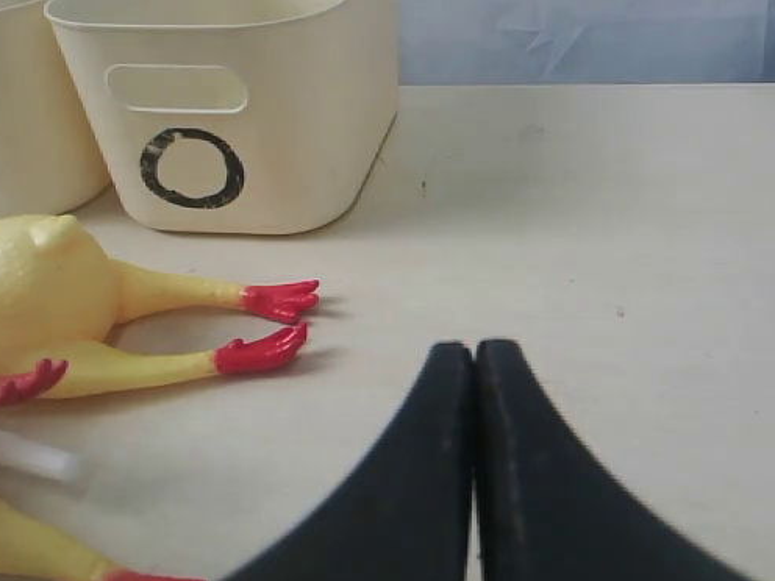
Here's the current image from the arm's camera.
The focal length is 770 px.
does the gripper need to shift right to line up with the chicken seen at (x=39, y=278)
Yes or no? No.
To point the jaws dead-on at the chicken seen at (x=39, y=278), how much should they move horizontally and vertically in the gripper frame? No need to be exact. Left by 20 centimetres, then down by 9 centimetres.
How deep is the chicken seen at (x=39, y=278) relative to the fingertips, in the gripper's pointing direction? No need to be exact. 22 centimetres.
